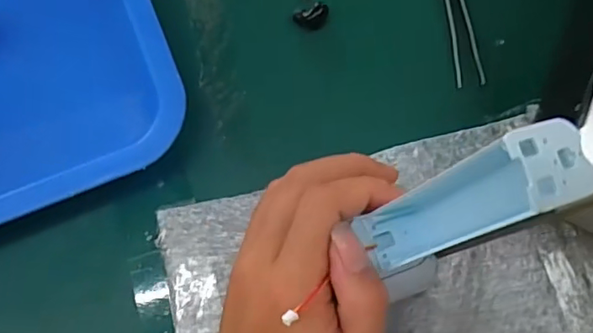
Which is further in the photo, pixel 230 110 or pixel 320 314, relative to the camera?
pixel 230 110

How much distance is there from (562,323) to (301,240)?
0.164 meters

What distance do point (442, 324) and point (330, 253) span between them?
3.88 inches

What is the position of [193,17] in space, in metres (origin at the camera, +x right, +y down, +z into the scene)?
(-0.062, -0.091, 0.349)

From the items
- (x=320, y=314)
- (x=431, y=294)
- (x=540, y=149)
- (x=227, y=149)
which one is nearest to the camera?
(x=540, y=149)

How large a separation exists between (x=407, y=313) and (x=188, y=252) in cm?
12.1

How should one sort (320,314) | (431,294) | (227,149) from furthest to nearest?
(227,149)
(431,294)
(320,314)

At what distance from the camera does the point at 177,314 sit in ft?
1.012

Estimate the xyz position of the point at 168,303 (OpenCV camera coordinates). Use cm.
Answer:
(-6.9, 7.4, 31.2)

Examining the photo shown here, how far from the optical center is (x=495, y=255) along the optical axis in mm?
308

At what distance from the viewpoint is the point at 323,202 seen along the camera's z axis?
0.772 ft

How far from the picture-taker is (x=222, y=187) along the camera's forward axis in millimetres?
327

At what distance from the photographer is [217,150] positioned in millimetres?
332

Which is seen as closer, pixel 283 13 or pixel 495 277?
pixel 495 277

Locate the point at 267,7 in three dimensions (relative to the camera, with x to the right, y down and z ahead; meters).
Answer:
(-0.018, -0.097, 0.350)

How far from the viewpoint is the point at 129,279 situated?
0.314 metres

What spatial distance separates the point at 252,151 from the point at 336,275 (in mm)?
124

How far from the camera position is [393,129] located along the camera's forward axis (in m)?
0.337

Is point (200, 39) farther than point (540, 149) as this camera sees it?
Yes

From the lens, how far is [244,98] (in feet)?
1.110

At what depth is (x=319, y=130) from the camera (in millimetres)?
338

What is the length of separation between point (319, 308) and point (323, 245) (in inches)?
0.99

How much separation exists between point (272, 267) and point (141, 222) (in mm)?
114
